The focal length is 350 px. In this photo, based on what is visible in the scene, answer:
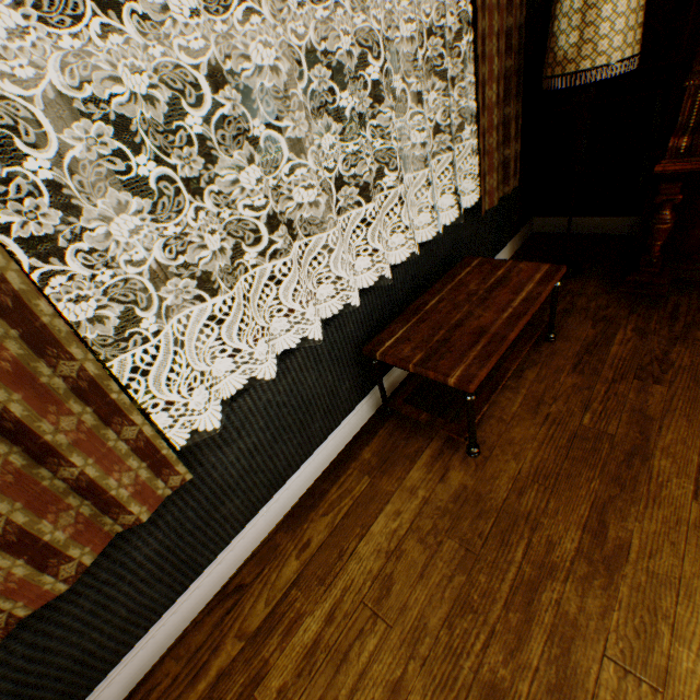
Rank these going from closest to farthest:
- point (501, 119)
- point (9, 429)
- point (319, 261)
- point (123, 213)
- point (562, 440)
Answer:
1. point (9, 429)
2. point (123, 213)
3. point (562, 440)
4. point (501, 119)
5. point (319, 261)

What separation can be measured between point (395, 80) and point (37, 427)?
2.26m

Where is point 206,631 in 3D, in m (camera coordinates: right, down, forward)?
(-0.63, 1.23, 1.53)

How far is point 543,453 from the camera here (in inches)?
70.6

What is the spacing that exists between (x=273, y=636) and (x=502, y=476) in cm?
125

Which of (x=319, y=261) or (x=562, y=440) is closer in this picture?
(x=562, y=440)

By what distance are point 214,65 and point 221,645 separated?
2.26m

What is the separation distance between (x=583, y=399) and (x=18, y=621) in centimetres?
253

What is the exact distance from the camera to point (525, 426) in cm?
194

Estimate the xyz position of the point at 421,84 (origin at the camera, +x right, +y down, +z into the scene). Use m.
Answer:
(4.76, -17.61, 23.23)

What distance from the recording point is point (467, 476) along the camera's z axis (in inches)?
70.7

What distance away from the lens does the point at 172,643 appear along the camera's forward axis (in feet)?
4.99

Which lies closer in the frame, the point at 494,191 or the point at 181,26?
the point at 181,26

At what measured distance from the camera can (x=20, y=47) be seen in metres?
0.87

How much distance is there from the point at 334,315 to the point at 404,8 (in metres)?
1.61

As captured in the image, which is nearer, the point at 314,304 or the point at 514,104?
the point at 314,304

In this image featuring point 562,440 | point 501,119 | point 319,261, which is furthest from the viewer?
point 319,261

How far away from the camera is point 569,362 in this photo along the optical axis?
2.23 metres

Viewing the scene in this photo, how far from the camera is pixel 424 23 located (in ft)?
6.48

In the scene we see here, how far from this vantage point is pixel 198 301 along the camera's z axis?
5.42 feet

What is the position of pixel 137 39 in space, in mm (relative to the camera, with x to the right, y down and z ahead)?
(-629, -917, 1035)

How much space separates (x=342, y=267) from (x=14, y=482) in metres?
1.53

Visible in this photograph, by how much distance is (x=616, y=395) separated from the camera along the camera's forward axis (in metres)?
1.96
